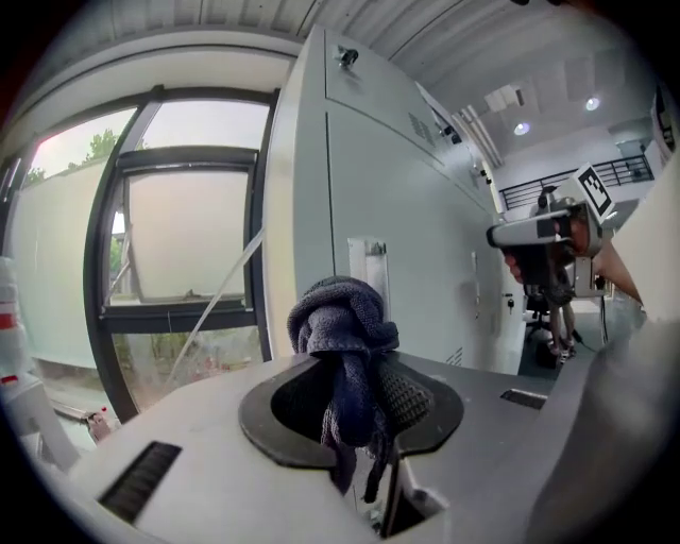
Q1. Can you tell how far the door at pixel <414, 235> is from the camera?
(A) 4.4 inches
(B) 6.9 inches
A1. B

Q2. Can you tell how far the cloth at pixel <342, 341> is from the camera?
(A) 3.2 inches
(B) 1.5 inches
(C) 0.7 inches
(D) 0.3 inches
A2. A

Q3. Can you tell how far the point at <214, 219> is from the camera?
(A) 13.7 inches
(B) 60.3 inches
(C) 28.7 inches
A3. C

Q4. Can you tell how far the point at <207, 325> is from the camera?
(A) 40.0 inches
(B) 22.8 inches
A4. B

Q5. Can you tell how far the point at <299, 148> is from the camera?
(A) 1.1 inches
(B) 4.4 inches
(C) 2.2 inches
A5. B

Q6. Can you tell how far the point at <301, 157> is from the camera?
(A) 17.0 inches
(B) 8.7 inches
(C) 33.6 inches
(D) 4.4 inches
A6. D

